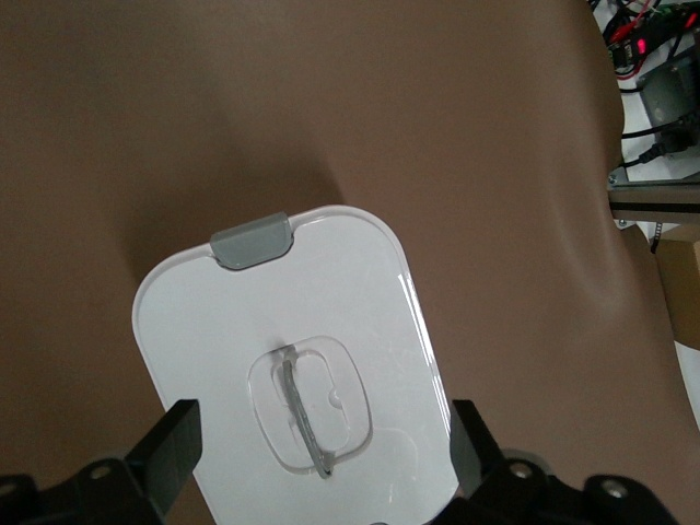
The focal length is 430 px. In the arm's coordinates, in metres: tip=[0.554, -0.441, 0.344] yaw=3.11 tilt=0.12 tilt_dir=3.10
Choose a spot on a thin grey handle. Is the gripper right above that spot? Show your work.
Thin grey handle: pixel (322, 458)
Where the gripper would land: (312, 314)
Gap right in the image ≈ 0.005 m
Gap up in the image ≈ -0.148 m
Image right, in the arm's axes = (cos(yaw), sin(yaw)) = (cos(3.11), sin(3.11)) = (-1.000, 0.032)
Image up, in the arm's axes = (-sin(yaw), cos(yaw)) = (-0.032, -1.000)
Move = gap right · image right + gap up · image up = 0.005 · (-1.000, 0.032) + (-0.148) · (-0.032, -1.000) = (0.000, 0.148) m
Goal = tip + move = (0.554, -0.441) + (0.000, 0.148) = (0.554, -0.293) m
Distance to move = √(0.000² + 0.148²) = 0.148 m
Lined up (within 0.02 m)? 0.148 ≥ 0.02, so no
